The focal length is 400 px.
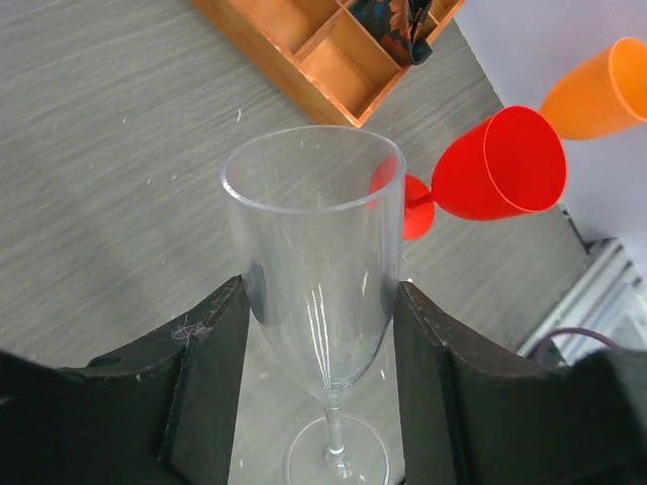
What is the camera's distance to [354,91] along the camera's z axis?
43.5 cm

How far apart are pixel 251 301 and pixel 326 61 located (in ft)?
1.205

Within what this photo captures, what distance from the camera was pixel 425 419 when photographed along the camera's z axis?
94 mm

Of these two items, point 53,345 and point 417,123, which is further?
point 417,123

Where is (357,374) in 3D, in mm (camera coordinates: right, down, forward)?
(12, 46, 139)

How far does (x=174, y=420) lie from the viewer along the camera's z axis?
7.4 centimetres

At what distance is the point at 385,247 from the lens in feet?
0.376

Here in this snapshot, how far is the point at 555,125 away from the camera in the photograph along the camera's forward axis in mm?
416

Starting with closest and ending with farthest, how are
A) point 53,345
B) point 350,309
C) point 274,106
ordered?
1. point 350,309
2. point 53,345
3. point 274,106

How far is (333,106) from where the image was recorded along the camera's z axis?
37.6 centimetres

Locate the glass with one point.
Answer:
(313,202)

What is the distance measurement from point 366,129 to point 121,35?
25.2cm

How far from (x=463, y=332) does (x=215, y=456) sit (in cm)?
7.1

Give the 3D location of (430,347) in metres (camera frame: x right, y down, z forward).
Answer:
(0.024, 0.023, 0.090)

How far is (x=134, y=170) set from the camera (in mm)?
342

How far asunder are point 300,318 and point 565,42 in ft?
1.810

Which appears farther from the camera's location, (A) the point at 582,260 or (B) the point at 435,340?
(A) the point at 582,260

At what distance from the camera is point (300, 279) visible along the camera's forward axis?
110 mm
